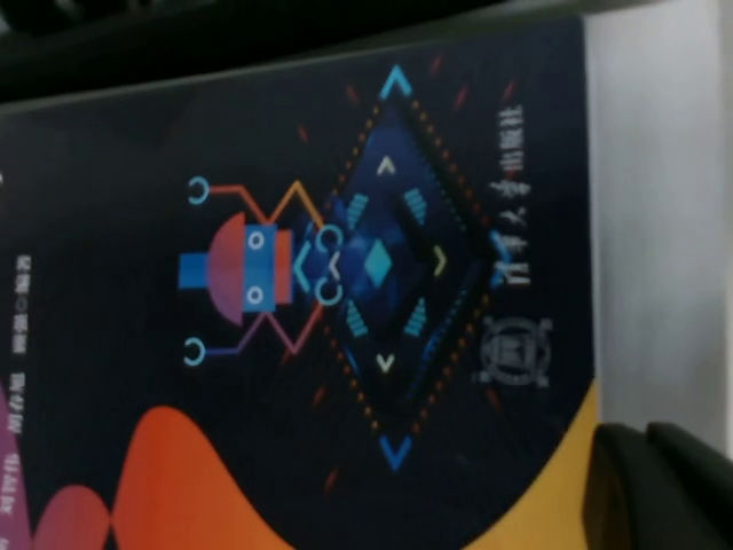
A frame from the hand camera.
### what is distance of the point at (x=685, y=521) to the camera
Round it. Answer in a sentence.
It's about 8 cm away.

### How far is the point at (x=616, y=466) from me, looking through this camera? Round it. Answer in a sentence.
It's 10 cm away.

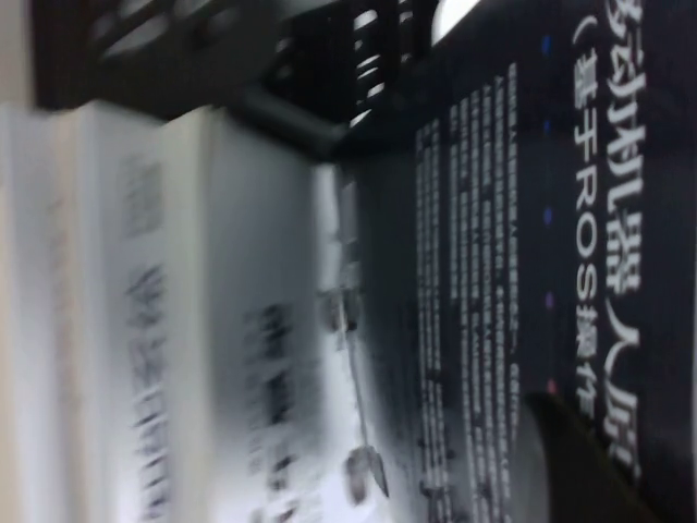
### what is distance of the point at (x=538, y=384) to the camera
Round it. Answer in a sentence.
It's about 12 cm away.

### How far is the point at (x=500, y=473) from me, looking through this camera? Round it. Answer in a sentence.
It's 14 cm away.

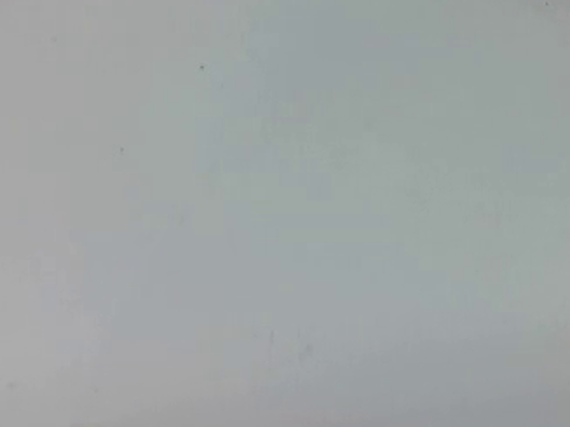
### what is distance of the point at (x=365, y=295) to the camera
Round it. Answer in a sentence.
It's about 34 cm away.

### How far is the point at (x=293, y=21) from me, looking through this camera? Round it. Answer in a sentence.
It's 47 cm away.

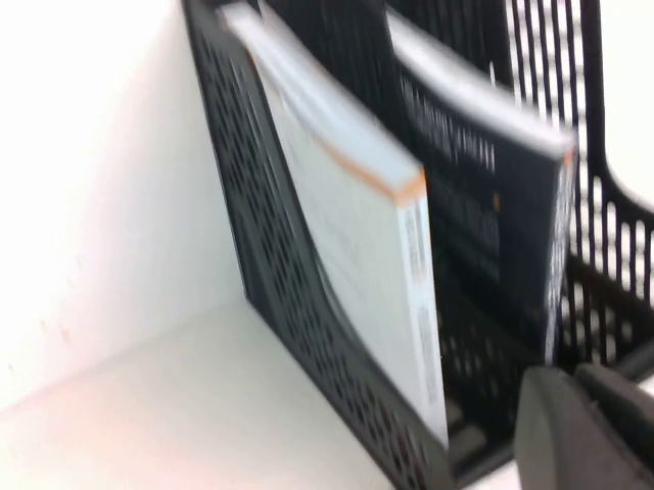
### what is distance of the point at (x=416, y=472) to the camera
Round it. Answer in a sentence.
It's about 36 cm away.

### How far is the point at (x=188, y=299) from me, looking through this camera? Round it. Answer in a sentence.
It's 52 cm away.

